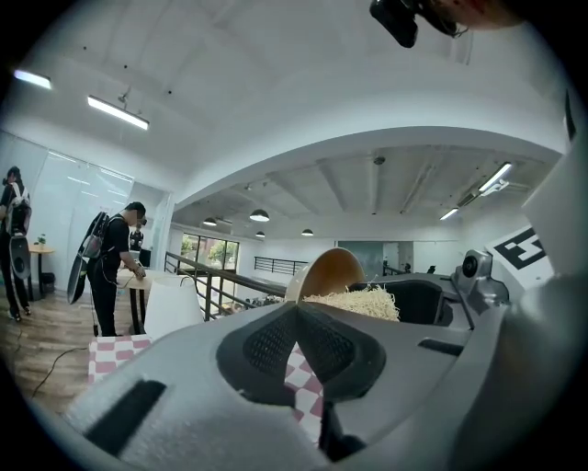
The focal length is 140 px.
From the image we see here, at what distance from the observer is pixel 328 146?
1036mm

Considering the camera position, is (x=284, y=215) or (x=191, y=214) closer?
(x=191, y=214)

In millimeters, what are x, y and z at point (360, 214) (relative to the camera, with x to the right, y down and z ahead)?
(3352, -984, 6596)

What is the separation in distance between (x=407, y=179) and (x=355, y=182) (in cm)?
167.8

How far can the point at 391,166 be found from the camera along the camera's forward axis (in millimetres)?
3062

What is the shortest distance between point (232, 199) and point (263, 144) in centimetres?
485.9

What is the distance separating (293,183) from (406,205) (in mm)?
4710

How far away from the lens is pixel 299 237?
775.3cm

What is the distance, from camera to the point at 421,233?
5281mm

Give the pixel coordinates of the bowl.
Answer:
(331, 271)

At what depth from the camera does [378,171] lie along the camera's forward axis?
134.56 inches

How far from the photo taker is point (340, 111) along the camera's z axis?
966 millimetres

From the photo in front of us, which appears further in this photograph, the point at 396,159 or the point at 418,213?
the point at 418,213

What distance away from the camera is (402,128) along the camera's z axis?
69.4 centimetres

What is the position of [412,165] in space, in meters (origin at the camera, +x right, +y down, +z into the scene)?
(3.103, -1.810, 2.756)

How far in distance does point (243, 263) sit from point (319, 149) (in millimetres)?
8231

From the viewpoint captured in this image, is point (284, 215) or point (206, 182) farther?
point (284, 215)

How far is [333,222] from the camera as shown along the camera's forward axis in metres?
7.101
